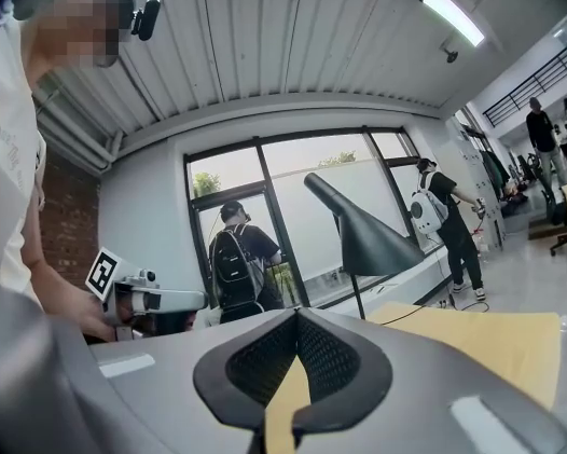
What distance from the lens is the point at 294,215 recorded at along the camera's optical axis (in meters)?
1.851

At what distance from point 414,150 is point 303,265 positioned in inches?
106.34

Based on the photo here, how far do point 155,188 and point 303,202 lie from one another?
1635 mm

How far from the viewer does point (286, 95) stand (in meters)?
1.669

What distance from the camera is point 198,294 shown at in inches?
7.67

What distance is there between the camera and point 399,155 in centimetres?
225.8

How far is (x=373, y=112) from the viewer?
75.65 inches

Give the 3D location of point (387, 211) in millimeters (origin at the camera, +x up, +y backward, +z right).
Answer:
(209, -1964, 1399)

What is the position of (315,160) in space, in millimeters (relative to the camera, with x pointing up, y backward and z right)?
(879, -2039, 408)

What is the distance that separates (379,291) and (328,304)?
57.1 centimetres

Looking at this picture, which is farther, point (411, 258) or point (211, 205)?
point (211, 205)

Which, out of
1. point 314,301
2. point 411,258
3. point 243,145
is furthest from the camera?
point 243,145

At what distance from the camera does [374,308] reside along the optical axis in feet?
4.464

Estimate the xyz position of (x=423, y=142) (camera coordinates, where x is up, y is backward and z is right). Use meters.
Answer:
(1.414, -1.996, 2.272)

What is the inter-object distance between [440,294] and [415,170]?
1.928 metres

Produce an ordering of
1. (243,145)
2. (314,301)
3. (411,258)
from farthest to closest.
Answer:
(243,145)
(314,301)
(411,258)

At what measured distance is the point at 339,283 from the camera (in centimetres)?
174.0

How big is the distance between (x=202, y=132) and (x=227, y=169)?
52.8cm

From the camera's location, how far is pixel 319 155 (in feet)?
6.761

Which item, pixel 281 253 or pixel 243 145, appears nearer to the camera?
pixel 281 253

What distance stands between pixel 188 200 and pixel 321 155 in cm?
173.8

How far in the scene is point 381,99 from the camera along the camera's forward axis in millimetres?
1864

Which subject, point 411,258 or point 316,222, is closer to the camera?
point 411,258
